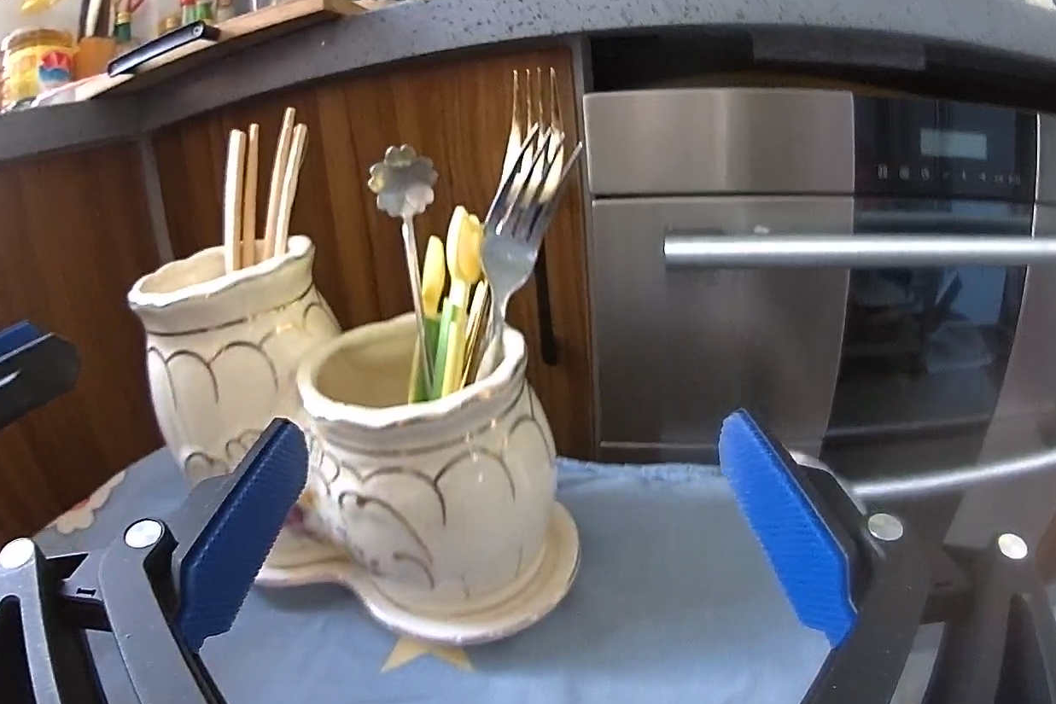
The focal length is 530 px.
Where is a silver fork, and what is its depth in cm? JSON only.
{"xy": [527, 198], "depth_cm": 20.1}
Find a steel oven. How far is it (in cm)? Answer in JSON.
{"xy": [907, 282], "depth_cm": 33.1}
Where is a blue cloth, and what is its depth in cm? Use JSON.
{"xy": [645, 698], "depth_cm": 14.1}
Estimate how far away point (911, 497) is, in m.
0.330
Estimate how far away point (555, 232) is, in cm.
39.3
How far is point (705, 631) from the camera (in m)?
0.165
